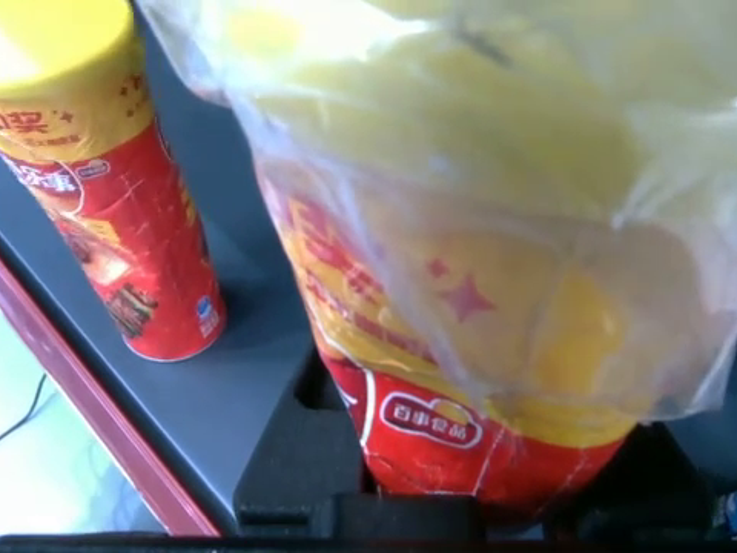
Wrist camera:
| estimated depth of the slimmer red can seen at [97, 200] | 21.8 cm |
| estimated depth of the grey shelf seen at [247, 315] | 37.4 cm |
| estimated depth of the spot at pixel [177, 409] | 34.5 cm |
